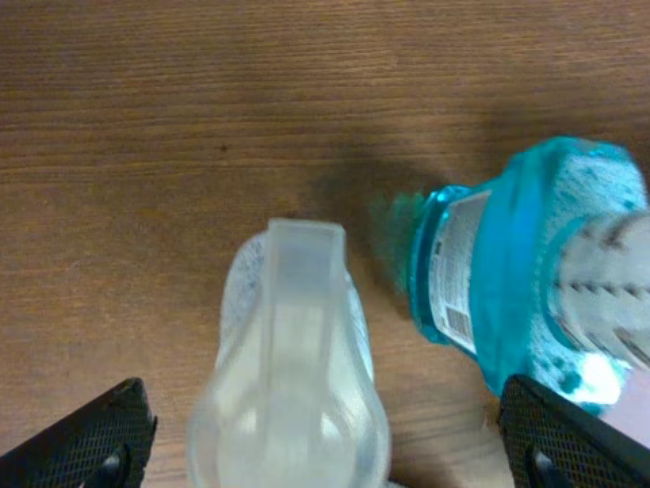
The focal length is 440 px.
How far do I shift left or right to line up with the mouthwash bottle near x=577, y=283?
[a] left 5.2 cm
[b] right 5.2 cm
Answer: b
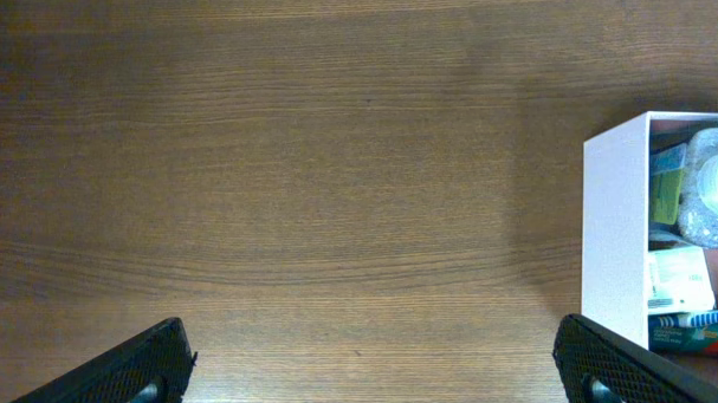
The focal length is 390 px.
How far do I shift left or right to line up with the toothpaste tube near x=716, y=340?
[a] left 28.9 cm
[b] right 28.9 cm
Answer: b
